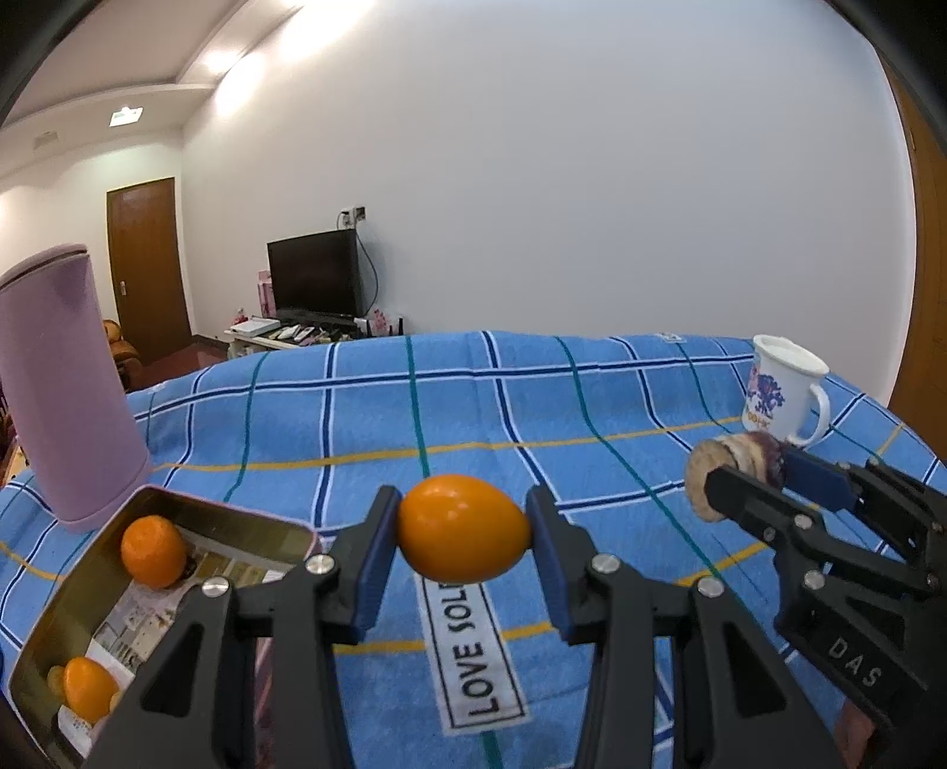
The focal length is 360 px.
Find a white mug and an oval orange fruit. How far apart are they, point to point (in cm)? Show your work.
White mug: pixel (767, 396), depth ≈ 26.7 cm
Oval orange fruit: pixel (461, 532), depth ≈ 9.3 cm
Difference in the image plane ≈ 30.8 cm
Depth difference = 26.7 − 9.3 = 17.4 cm
Distance = √(difference in the image plane² + depth difference²) = √(30.8² + 17.4²) = 35.4 cm
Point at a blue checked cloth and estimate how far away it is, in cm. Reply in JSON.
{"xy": [297, 433], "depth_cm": 28.1}
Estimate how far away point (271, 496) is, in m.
0.235
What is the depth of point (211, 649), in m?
0.044
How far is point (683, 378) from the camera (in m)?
0.345
